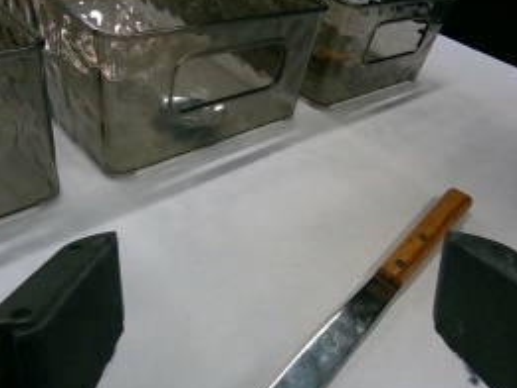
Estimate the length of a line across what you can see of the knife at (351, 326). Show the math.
Physical size ≈ 1.5 cm
Endpoints: (335, 312), (363, 337)
Size in pixels = √((363 − 335)² + (337 − 312)²) = 38 px
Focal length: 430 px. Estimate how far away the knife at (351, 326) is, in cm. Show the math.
Depth = focal length × physical size / size in pixels = 430 × 1.5 / 38 = 17.0 cm
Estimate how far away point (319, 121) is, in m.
0.315
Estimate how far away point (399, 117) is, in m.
0.343
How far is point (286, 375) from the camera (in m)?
0.164
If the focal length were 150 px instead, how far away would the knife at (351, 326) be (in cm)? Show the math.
Depth = focal length × physical size / size in pixels = 150 × 1.5 / 38 = 5.9 cm
